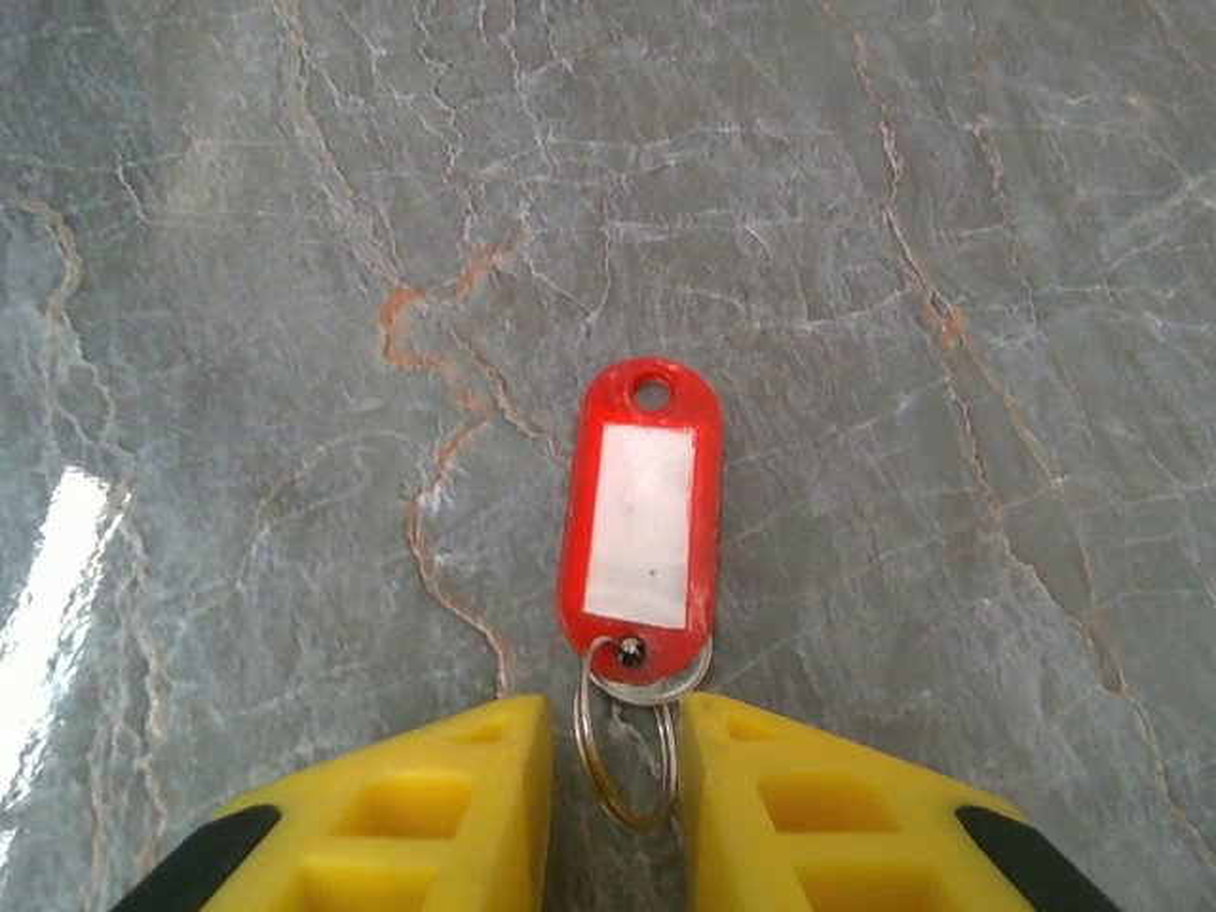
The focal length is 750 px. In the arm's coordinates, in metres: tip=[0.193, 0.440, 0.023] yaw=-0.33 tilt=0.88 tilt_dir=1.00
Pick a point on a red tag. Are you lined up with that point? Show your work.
Red tag: pixel (643, 498)
Going straight down, the gripper lands at: (605, 730)
Error right in the picture ≈ 0.004 m
Error up in the picture ≈ 0.032 m
Picture right, in the arm's axes = (cos(yaw), sin(yaw)) = (cos(-0.33), sin(-0.33)) = (0.946, -0.324)
Picture up, in the arm's axes = (-sin(yaw), cos(yaw)) = (0.324, 0.946)
Move = error right × picture right + error up × picture up = 0.004 × (0.946, -0.324) + 0.032 × (0.324, 0.946) = (0.014, 0.029) m
New position = tip + move = (0.193, 0.440) + (0.014, 0.029) = (0.207, 0.469) m
Distance to move = √(0.014² + 0.029²) = 0.032 m
Lined up (within 0.02 m)? 0.032 ≥ 0.02, so no
